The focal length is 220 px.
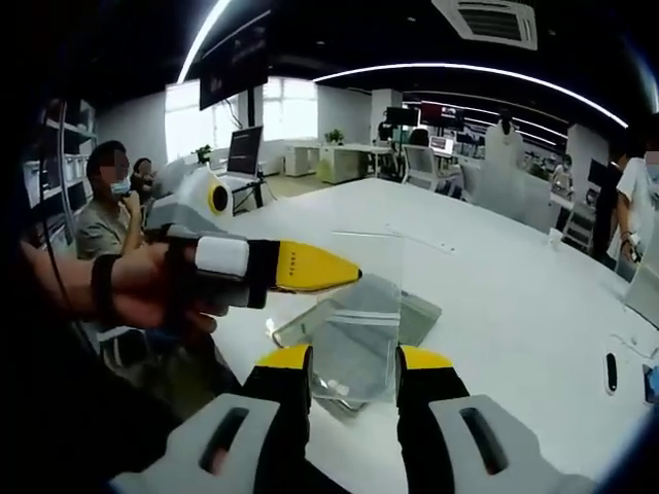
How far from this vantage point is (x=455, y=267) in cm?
51.5

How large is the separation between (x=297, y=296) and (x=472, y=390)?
359mm

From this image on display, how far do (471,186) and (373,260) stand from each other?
2.15 metres

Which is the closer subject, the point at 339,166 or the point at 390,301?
the point at 390,301

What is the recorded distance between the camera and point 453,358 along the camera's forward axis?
0.29m

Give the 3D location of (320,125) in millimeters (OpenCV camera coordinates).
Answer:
(-704, -3347, 5043)

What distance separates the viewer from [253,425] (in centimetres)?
4.4

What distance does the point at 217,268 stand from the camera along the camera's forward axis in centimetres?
10.8

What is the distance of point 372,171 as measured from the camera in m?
4.53

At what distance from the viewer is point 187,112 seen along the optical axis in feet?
8.98

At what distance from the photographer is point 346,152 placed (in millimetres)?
4209

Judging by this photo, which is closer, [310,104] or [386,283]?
[386,283]

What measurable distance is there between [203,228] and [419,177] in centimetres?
250.1

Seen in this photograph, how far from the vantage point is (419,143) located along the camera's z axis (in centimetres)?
213.8

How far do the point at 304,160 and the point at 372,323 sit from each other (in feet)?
16.90

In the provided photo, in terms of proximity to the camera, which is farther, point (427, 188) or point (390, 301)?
point (427, 188)

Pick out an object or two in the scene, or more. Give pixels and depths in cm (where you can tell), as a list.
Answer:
- white table (494, 288): 43.3 cm
- grey fixture (417, 313): 36.2 cm
- clear plastic divider (357, 309)

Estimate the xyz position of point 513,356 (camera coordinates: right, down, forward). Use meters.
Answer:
(0.296, 0.188, 0.269)
